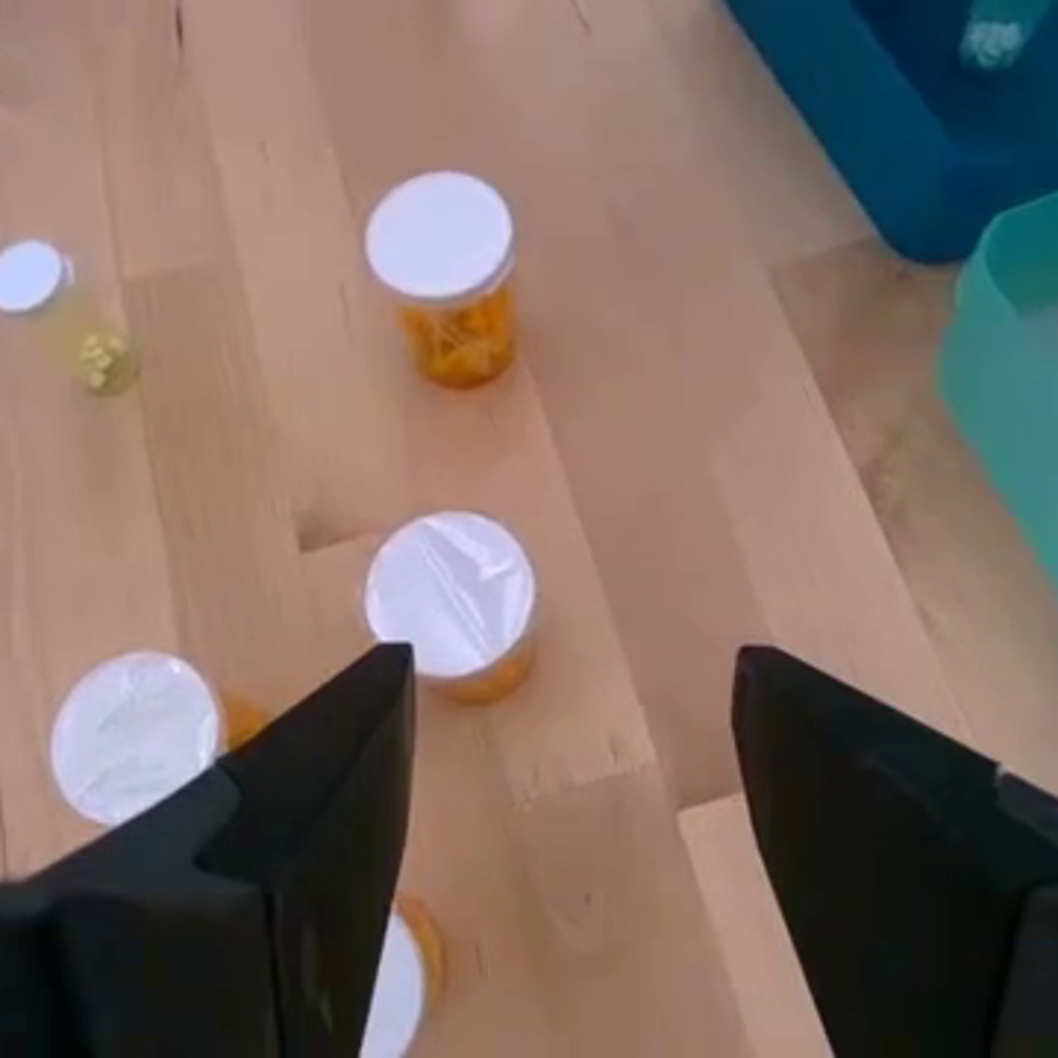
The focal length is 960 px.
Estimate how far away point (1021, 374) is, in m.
0.274
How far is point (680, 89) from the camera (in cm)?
38.1
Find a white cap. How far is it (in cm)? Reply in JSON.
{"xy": [139, 718], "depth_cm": 24.6}
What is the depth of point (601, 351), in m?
0.347
